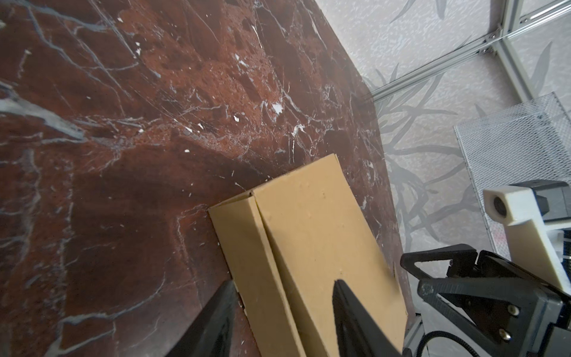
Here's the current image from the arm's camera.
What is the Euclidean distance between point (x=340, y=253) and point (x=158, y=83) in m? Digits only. 0.196
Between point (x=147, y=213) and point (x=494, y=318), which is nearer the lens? point (x=147, y=213)
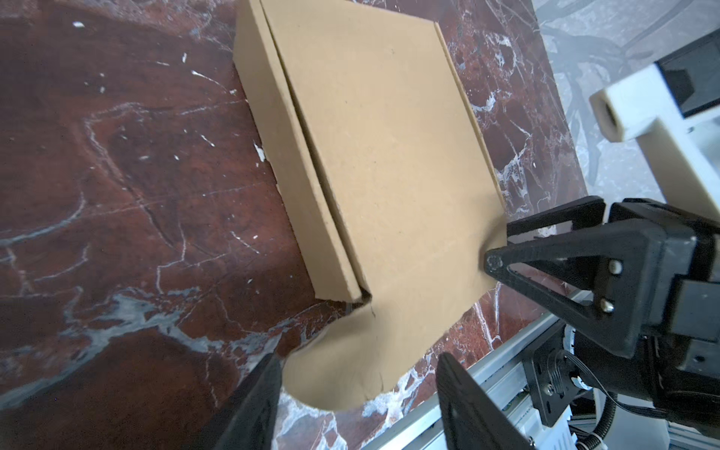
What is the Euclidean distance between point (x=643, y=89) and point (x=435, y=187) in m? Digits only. 0.110
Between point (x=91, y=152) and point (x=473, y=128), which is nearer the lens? point (x=91, y=152)
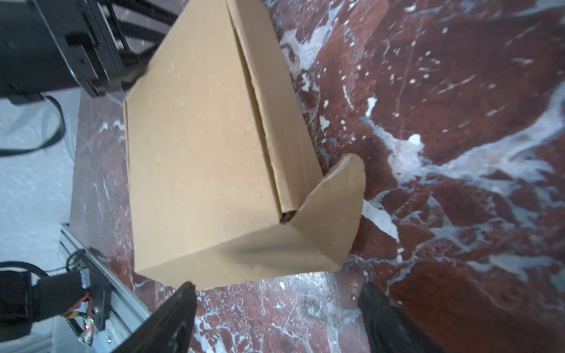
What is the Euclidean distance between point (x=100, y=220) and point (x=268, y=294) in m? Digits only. 0.396
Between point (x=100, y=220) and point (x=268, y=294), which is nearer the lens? point (x=268, y=294)
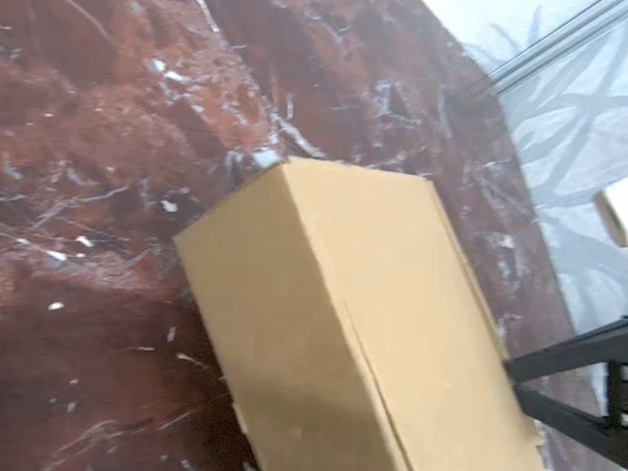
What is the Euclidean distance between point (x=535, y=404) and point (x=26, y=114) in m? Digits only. 0.262
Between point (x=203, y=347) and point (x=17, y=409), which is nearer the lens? point (x=17, y=409)
